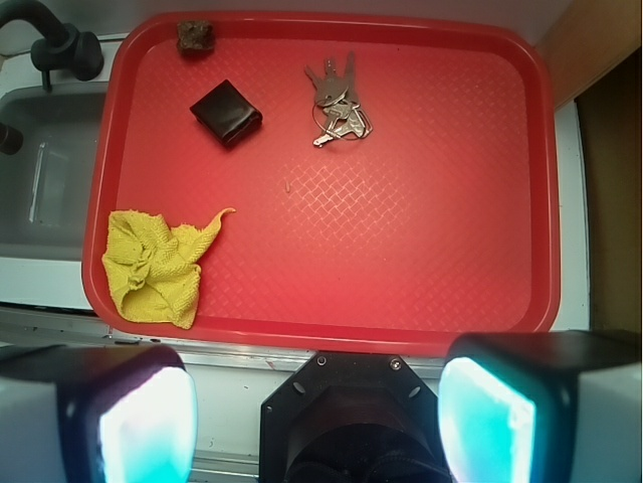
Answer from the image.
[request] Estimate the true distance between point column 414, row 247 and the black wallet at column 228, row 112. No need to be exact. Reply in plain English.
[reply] ~9 inches
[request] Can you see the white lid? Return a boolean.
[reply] False
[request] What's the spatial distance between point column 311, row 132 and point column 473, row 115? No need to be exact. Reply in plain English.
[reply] Looks like 7 inches.
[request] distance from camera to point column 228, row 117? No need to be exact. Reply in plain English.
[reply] Close to 13 inches.
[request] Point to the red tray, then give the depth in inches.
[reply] column 423, row 252, 13 inches
